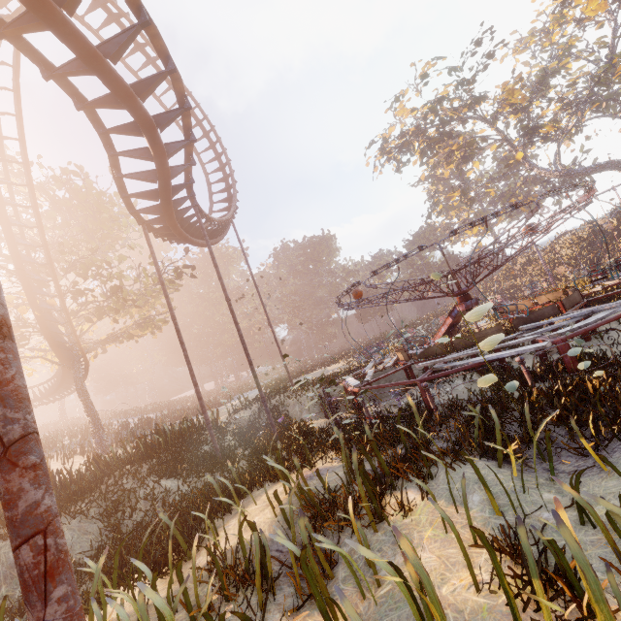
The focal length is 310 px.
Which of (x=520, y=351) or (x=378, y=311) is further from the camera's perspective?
(x=378, y=311)

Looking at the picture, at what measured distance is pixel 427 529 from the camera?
3951mm

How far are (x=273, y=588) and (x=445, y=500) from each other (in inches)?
99.9

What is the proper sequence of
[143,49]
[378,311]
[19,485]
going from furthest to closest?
1. [378,311]
2. [143,49]
3. [19,485]

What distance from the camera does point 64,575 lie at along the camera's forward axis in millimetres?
1240

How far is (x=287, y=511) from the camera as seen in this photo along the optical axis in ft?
19.0

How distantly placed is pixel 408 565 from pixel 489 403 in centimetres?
505

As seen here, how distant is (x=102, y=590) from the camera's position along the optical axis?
175 inches

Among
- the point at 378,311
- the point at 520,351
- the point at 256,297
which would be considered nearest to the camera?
the point at 520,351

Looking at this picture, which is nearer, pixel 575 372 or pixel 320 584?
pixel 320 584

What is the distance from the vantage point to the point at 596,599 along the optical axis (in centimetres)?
183

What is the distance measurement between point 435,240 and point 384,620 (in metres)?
69.9

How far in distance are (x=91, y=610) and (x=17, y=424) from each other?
4433 mm

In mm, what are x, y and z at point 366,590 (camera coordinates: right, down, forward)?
(610, 3062, 3396)

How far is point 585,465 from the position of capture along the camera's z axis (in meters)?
4.39

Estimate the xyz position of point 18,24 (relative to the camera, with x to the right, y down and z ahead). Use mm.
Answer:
(-4618, -4526, 4918)

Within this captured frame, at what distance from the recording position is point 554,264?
32.8 meters

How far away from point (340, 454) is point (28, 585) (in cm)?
814

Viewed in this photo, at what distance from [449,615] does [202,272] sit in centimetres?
7231

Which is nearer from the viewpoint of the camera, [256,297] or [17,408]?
[17,408]

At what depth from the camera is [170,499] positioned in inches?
353

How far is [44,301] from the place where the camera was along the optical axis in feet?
55.5

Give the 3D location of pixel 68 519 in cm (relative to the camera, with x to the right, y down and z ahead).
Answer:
(-620, 535, 795)
